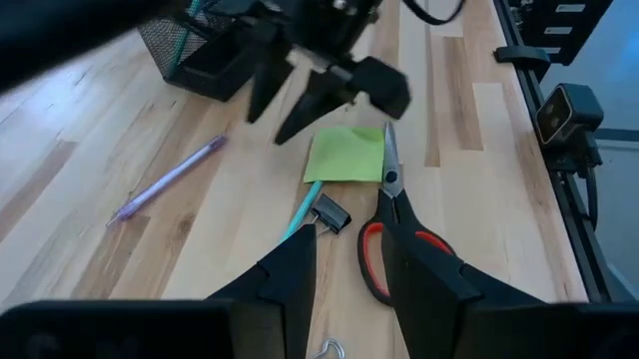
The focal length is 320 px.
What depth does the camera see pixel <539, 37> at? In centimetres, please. Looking through the camera, pixel <539, 37> is about 65.3 centimetres away.
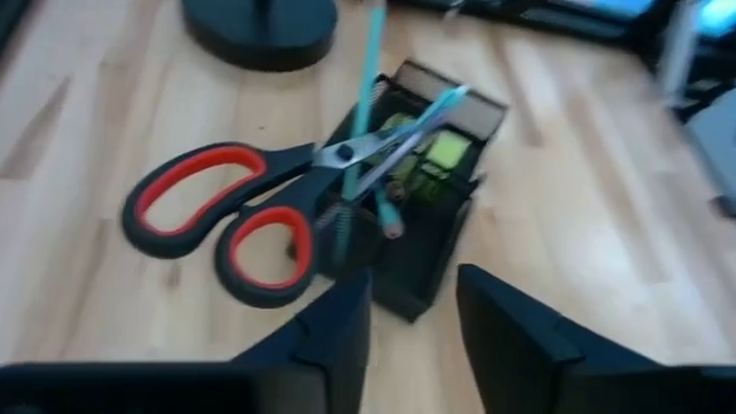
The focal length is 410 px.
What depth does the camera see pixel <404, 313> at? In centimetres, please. Looking through the camera, pixel <404, 313> is about 28.2 centimetres away.
